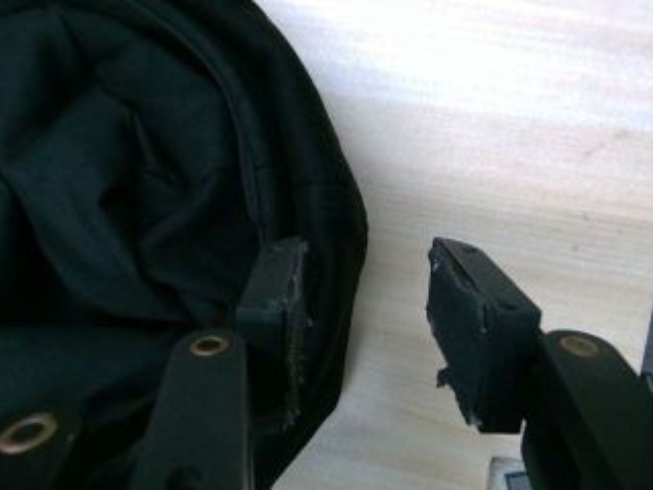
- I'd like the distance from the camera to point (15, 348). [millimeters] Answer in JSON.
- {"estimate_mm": 136}
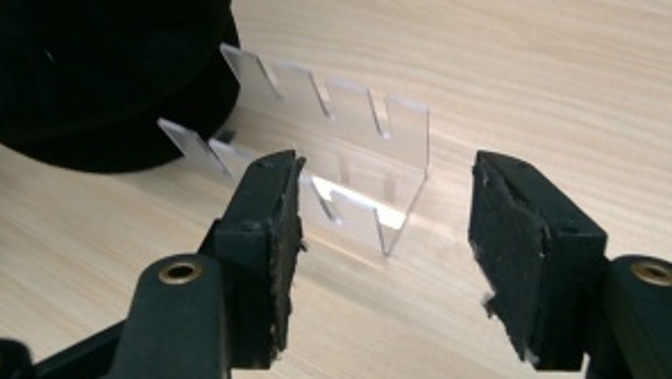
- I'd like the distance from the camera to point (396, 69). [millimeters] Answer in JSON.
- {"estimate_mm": 365}
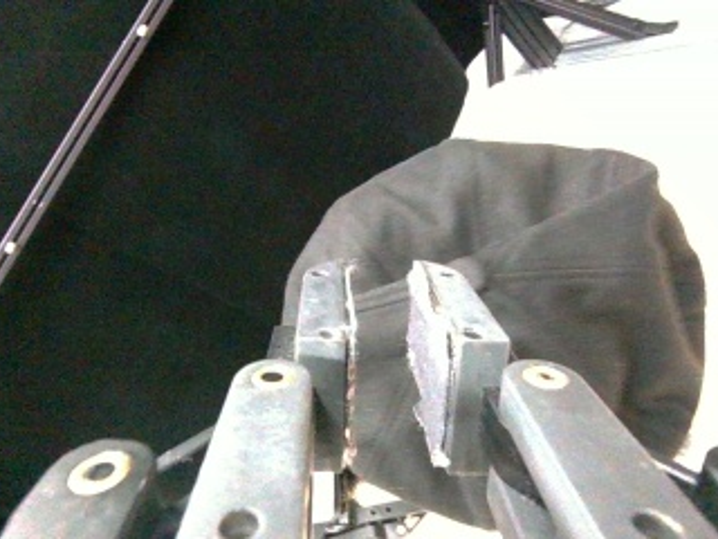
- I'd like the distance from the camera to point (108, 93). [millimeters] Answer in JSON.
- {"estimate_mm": 990}
